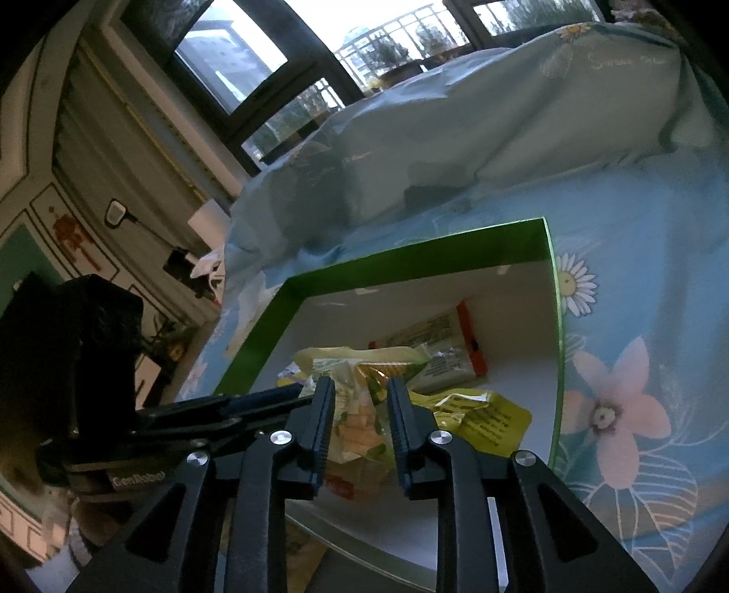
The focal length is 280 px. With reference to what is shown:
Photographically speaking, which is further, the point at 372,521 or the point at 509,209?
the point at 509,209

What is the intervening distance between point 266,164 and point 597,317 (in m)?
1.475

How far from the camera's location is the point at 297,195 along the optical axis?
542mm

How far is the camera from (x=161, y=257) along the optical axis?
1606 millimetres

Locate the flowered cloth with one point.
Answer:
[628,365]

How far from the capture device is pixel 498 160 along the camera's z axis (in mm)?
321

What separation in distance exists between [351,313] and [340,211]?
0.943ft

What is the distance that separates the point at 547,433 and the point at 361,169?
18.31 inches

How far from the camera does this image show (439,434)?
0.257ft

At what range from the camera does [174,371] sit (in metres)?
1.867

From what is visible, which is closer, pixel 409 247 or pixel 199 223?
pixel 409 247

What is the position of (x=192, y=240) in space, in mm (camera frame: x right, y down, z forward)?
(-976, -412, 1368)

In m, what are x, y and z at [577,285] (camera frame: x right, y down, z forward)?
(0.164, -0.020, 0.169)

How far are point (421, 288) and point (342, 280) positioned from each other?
0.081 meters

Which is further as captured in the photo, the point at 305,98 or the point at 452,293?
the point at 305,98

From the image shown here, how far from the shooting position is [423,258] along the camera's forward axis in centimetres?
21.4

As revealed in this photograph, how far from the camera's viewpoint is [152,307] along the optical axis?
1951mm

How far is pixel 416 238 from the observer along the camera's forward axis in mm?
343
